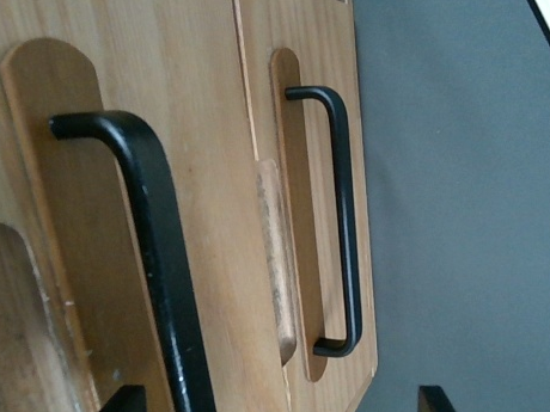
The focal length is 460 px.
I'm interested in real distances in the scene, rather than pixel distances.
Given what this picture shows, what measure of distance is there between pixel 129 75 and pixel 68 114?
0.039 metres

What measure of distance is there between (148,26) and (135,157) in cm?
7.4

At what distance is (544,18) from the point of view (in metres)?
0.302

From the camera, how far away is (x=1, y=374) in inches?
5.37

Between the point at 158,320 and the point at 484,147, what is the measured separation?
293 mm

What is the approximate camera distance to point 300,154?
0.931 ft

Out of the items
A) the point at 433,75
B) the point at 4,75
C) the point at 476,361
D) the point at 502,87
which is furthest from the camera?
the point at 476,361

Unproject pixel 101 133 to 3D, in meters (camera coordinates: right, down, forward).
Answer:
(-0.047, -0.020, 0.131)

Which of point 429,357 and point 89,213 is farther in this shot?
point 429,357

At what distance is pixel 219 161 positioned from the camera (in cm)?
21.7

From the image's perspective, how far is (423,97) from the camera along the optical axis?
1.169 feet

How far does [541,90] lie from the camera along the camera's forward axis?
0.314m

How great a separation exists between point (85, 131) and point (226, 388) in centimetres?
14.2

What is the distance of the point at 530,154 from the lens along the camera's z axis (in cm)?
32.7

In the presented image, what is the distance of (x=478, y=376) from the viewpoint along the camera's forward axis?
0.387 metres

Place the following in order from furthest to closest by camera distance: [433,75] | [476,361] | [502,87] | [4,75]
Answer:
1. [476,361]
2. [433,75]
3. [502,87]
4. [4,75]

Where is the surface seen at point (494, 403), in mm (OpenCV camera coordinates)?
(195, 176, 386)

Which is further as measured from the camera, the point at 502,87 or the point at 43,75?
the point at 502,87

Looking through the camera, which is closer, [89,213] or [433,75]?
[89,213]

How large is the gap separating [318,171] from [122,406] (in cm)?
20.8

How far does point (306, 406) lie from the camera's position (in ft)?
0.971

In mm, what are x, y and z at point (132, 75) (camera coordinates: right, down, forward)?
(-51, -46, 172)

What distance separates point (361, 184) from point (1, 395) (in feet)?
0.997
